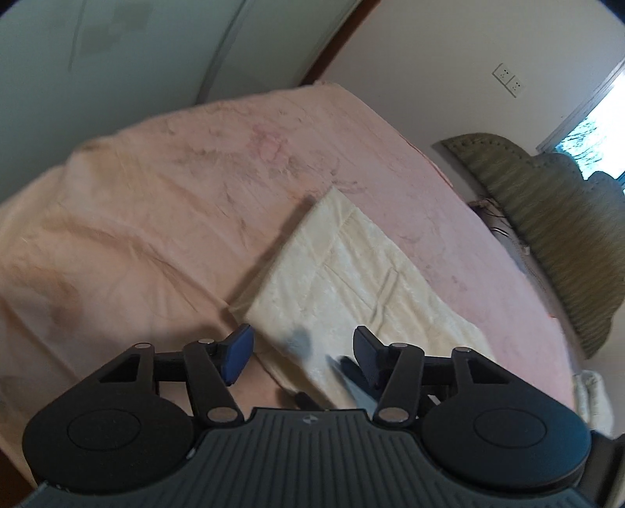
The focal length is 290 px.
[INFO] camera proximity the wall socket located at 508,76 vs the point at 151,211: the point at 151,211
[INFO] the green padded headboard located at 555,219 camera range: 123.4 cm
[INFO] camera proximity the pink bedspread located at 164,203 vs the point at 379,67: the pink bedspread located at 164,203
